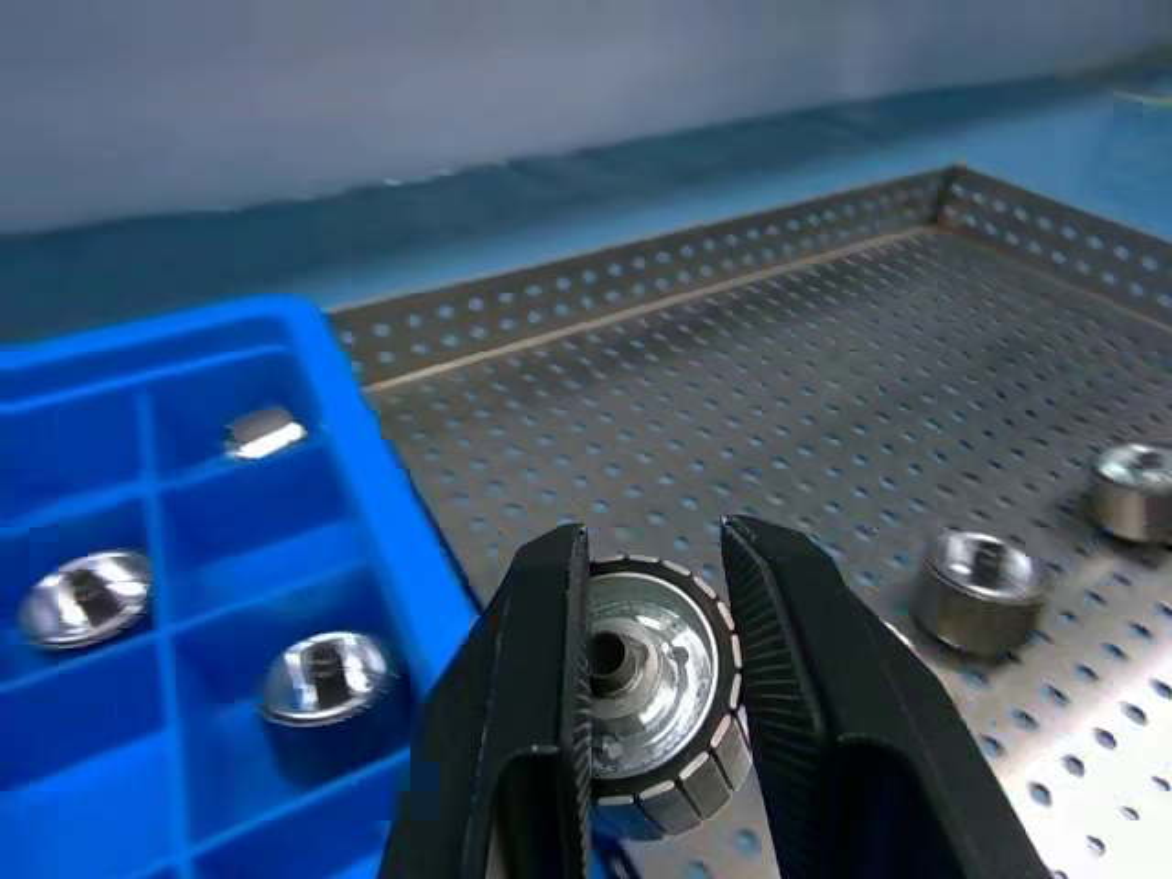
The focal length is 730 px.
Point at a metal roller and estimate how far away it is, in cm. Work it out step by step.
Pixel: (982, 594)
Edge pixels: (952, 648), (1003, 542)
Size in pixels = √((1003 − 952)² + (648 − 542)²) = 118 px
True size ≈ 3.8 cm
Depth = focal length × true size / size in pixels = 730 × 3.8 / 118 = 23.5 cm
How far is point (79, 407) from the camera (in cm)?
22.9
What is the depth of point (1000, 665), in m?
0.228
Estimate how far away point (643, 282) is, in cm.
39.1
